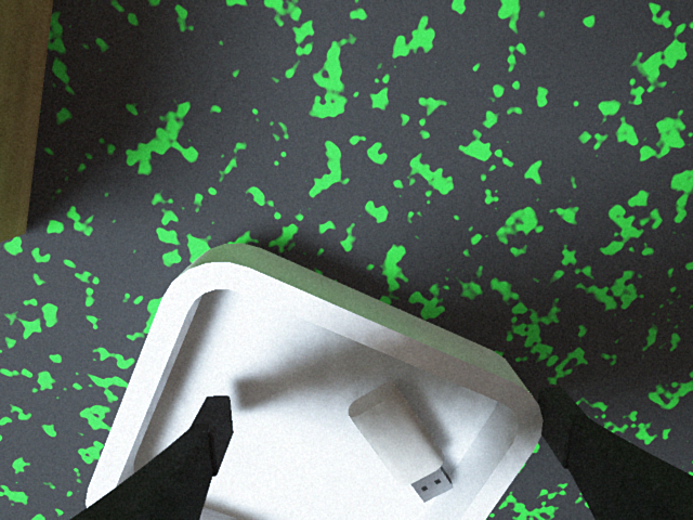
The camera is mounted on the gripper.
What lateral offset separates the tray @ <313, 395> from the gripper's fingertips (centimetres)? 2.3 cm to the left
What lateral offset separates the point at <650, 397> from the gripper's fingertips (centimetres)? 9.7 cm to the right
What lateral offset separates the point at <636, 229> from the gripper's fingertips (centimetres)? 8.0 cm to the right
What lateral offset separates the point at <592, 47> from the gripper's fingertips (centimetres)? 5.7 cm to the right
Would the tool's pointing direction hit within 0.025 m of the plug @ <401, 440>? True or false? True
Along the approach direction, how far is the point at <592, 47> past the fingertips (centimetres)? 1.1 cm
